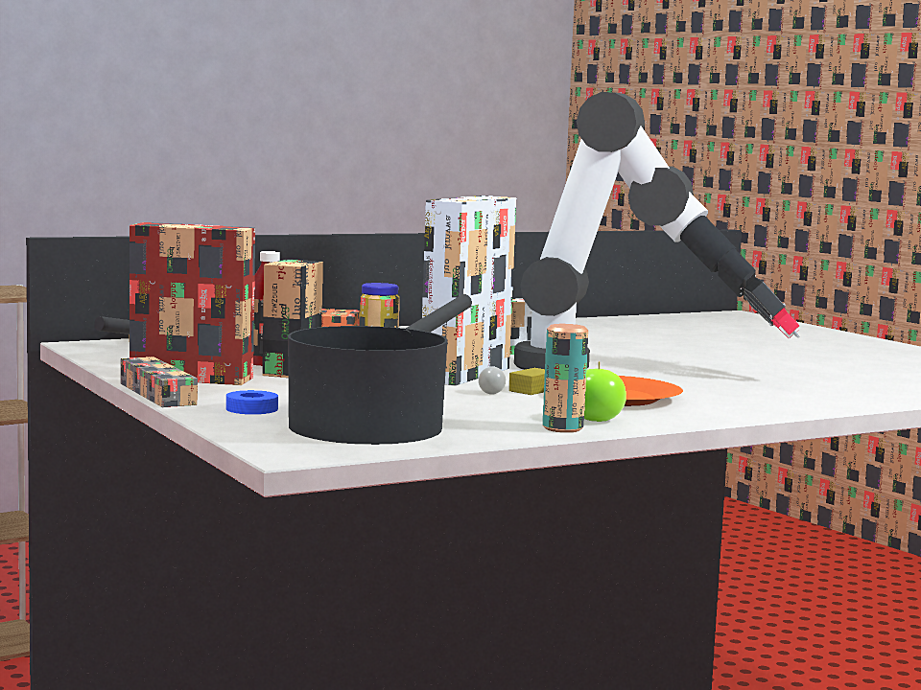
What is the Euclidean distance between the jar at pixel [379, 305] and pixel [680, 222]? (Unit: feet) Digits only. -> 1.7
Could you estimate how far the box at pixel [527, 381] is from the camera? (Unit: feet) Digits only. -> 7.0
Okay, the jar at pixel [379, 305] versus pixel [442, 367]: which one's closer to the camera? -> pixel [442, 367]
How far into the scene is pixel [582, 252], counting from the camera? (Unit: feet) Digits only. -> 7.6
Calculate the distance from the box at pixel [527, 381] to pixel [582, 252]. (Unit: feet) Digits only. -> 0.9
